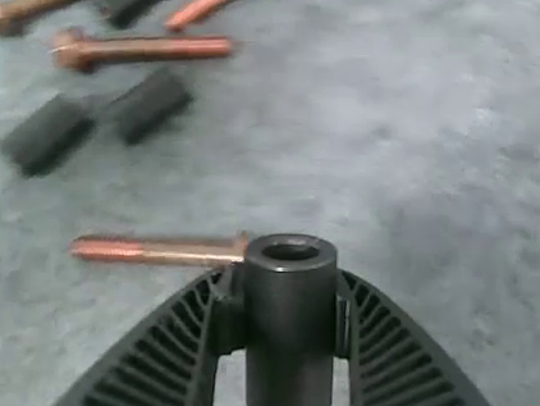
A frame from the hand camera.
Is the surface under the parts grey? Yes, the surface is grey.
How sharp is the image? Rather blurry and grainy.
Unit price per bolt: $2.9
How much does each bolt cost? Each bolt costs $2.9.
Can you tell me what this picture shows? A black gripper holds a dark hollow cylinder above a mottled grey surface where copper-coloured bolts and more dark cylinders are lying.
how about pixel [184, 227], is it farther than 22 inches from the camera no
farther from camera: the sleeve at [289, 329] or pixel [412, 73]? pixel [412, 73]
